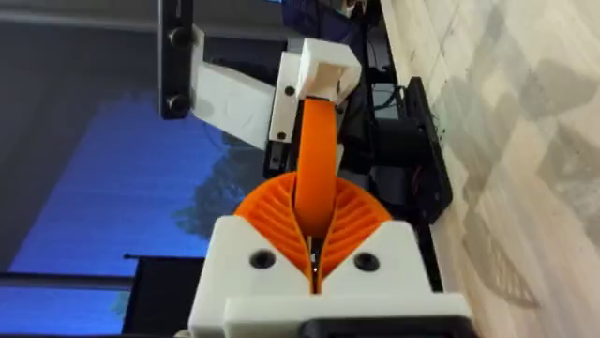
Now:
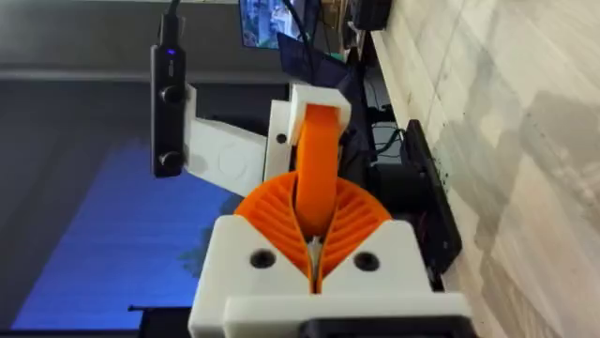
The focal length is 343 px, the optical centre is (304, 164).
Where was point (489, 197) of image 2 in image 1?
[484, 151]
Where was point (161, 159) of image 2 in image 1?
[169, 101]
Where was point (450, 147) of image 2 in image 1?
[450, 104]
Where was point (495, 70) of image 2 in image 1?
[502, 26]
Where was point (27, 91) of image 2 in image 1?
[14, 34]
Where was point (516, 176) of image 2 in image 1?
[511, 130]
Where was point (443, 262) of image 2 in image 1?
[434, 212]
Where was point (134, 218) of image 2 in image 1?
[128, 170]
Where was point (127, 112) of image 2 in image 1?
[120, 62]
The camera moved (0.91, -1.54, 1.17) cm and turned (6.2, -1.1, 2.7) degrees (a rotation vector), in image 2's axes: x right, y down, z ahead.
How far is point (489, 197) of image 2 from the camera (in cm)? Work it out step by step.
Same point in image 1: (484, 151)
Lens distortion: small
Without the rotation = (484, 151) rotated by (-6.2, 1.1, -2.7) degrees = (493, 179)
Shift in y = 179 - 197 = -18 px
Pixels from centre = 179 - 164 = 15 px
Depth = (focal length * move down - pixels from centre * move ahead) / shift = (343 * (-1.54) - 15 * 1.17) / (-18) = (-528.22 - 17.55) / (-18) = -545.77 / (-18) = 30.3 cm
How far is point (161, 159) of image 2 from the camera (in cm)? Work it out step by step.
Same point in image 1: (169, 101)
Lens distortion: small
Without the rotation = (169, 101) rotated by (-6.2, 1.1, -2.7) degrees = (176, 145)
Shift in x = 176 - 161 = 15 px
Pixels from centre = 176 - 304 = -128 px
Depth = (focal length * move right - pixels from centre * move ahead) / shift = (343 * 0.91 - (-128) * 1.17) / 15 = (312.13 - (-149.76)) / 15 = 461.89 / 15 = 30.8 cm
